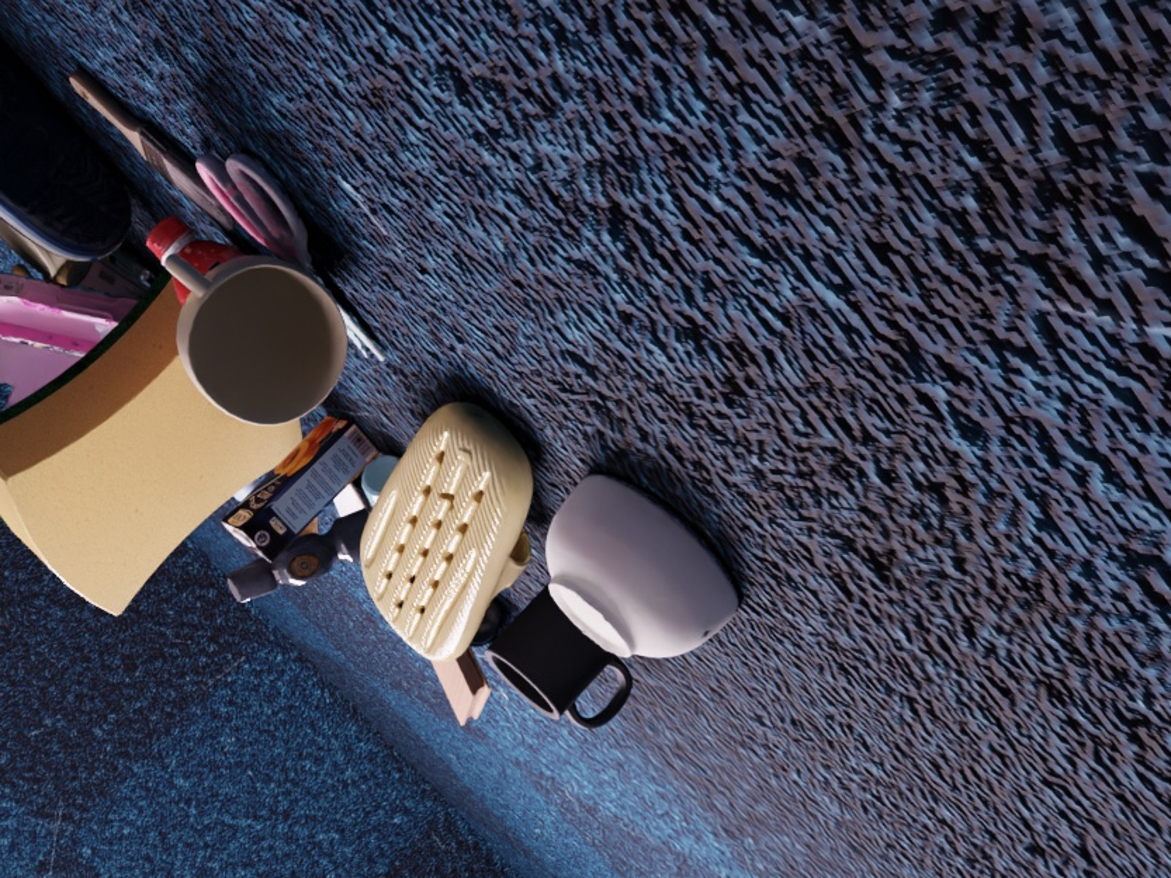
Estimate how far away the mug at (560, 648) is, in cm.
93.0
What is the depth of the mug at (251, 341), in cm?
79.2
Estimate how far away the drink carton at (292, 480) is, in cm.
105.6
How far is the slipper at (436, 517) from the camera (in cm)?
87.7
